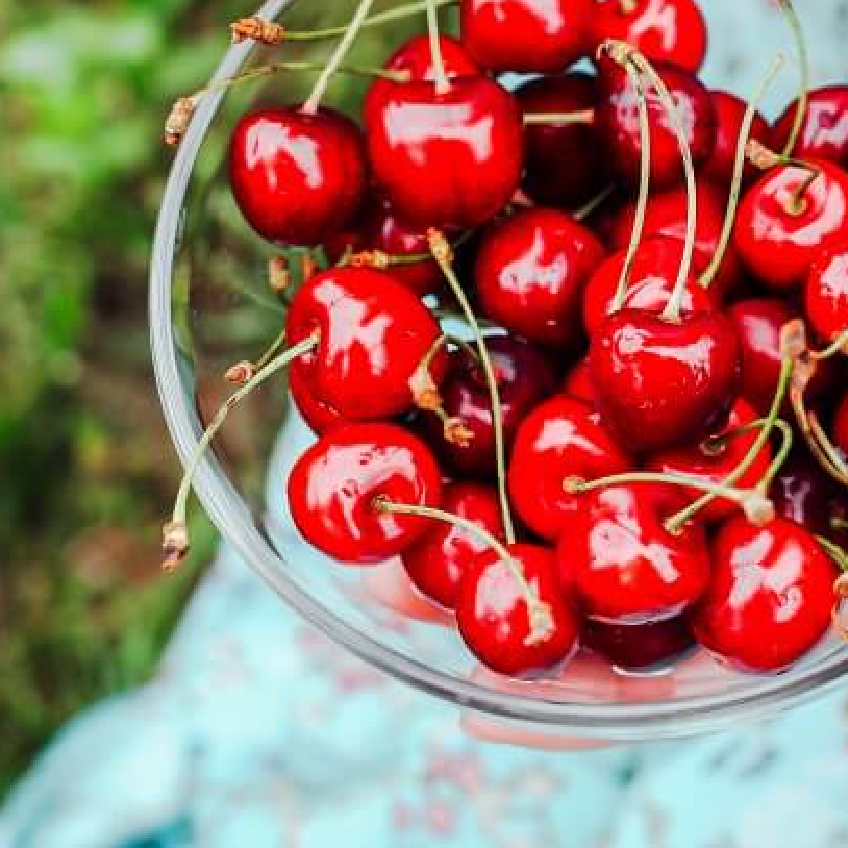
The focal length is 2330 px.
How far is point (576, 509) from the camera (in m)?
0.33
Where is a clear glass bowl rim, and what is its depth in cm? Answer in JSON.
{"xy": [757, 686], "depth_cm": 32.8}
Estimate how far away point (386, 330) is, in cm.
34.1
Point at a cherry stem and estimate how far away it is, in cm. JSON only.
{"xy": [482, 363], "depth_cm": 35.4}
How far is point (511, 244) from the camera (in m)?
0.35
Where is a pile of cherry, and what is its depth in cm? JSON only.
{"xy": [624, 323], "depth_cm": 32.6}
